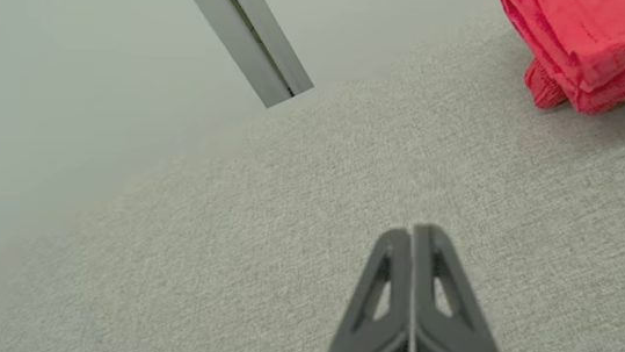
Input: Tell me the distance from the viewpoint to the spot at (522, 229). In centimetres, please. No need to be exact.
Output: Estimated at 23 cm.
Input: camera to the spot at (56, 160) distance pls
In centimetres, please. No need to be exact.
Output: Roughly 89 cm from the viewpoint.
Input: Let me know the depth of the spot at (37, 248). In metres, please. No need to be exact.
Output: Close to 0.49 m.
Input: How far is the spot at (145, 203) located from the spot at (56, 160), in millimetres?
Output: Roughly 509 mm in a straight line.
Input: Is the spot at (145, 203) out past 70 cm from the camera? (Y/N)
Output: N
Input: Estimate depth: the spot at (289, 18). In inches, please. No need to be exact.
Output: Its depth is about 30 in.
